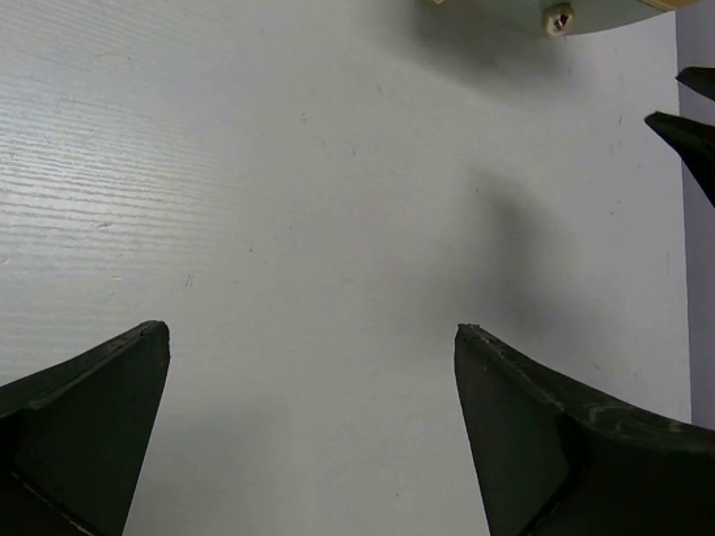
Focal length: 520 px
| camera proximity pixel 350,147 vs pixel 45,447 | Pixel 45,447 |
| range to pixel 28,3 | 220 mm |
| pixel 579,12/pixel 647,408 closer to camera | Pixel 579,12 |
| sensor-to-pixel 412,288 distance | 359 mm |
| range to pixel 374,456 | 328 mm |
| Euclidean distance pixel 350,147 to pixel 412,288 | 104 mm |
